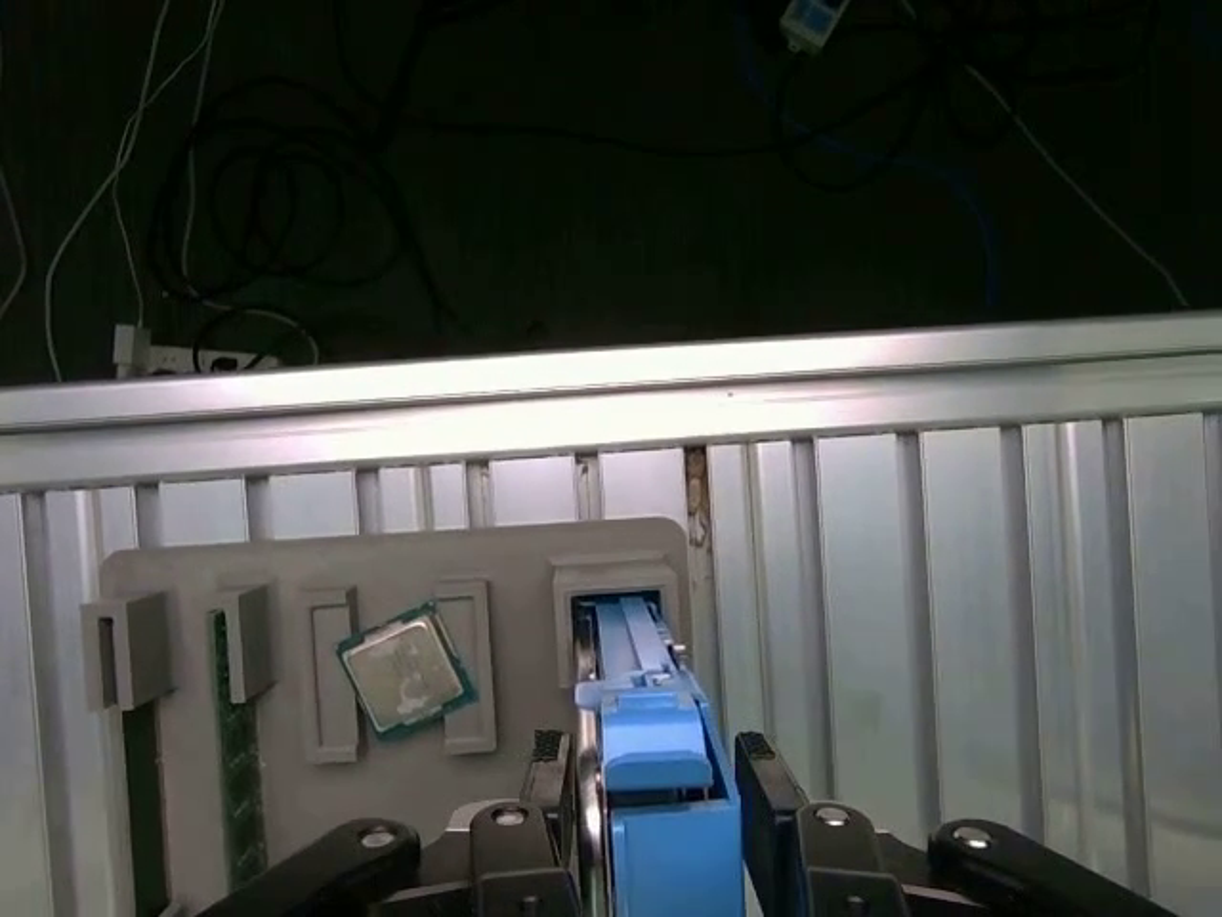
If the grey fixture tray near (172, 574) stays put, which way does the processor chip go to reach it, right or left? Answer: left
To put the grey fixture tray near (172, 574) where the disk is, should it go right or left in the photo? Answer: right
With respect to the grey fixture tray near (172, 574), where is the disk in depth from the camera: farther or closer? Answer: closer
